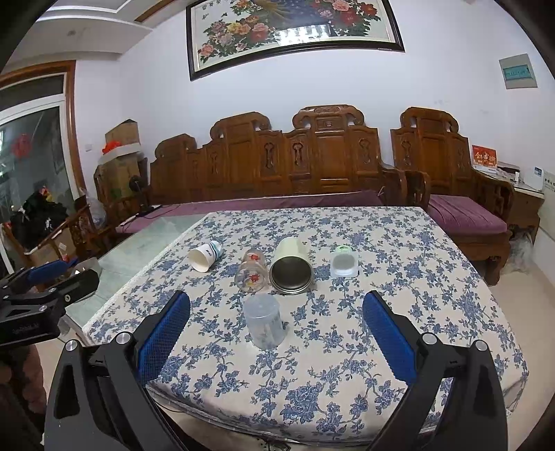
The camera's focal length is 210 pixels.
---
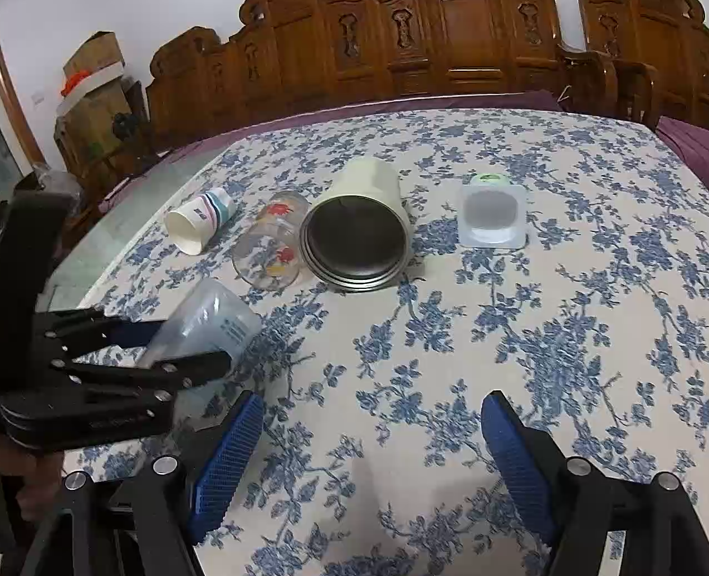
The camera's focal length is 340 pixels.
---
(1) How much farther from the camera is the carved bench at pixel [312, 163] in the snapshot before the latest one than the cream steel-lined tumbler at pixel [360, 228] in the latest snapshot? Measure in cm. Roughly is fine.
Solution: 116 centimeters
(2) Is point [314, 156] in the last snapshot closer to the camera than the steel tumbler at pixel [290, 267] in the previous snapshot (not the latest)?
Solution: no
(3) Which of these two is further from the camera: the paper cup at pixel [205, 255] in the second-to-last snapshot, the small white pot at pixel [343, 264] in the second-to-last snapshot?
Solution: the paper cup
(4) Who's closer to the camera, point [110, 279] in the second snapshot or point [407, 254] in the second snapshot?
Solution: point [407, 254] in the second snapshot
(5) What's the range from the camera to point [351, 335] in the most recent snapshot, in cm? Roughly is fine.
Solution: 27 centimeters
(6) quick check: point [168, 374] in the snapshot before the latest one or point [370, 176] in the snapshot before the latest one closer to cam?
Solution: point [168, 374] in the snapshot before the latest one
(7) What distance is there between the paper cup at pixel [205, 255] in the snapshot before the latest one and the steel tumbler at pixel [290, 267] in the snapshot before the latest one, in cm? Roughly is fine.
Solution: 23 centimeters
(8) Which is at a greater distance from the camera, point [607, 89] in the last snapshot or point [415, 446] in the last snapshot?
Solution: point [607, 89] in the last snapshot
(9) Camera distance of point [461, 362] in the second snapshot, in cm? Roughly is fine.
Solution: 23 centimeters
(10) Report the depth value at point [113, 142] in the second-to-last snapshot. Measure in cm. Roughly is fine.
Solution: 157 centimeters
